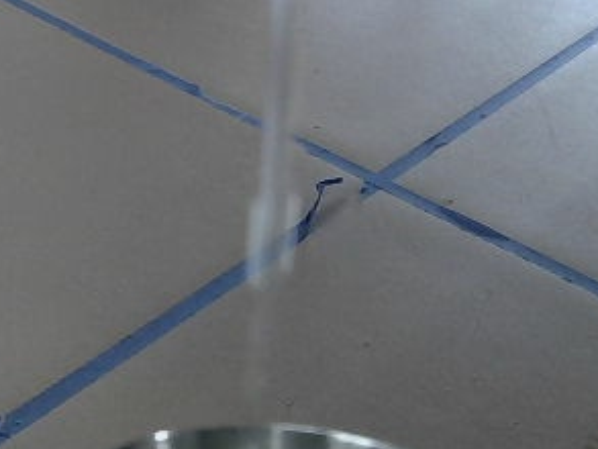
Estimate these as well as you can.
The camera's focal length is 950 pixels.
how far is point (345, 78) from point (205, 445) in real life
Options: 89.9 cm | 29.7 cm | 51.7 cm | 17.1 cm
51.7 cm
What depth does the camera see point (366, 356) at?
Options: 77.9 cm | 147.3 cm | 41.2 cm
41.2 cm
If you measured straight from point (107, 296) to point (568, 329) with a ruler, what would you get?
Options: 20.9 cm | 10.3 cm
20.9 cm
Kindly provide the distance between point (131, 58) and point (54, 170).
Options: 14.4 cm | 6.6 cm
14.4 cm
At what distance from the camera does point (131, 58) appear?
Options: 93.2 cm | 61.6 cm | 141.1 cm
61.6 cm
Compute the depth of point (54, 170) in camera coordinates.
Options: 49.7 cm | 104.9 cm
49.7 cm
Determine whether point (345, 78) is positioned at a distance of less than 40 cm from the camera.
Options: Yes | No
No
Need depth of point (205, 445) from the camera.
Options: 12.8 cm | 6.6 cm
12.8 cm
